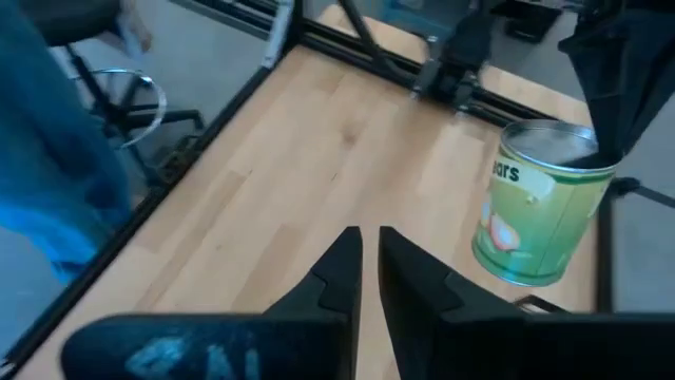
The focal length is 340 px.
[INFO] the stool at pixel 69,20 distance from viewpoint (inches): 35.9
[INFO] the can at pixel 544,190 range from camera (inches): 8.0
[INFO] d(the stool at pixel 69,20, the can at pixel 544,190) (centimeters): 119.3
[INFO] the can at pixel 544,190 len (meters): 0.117
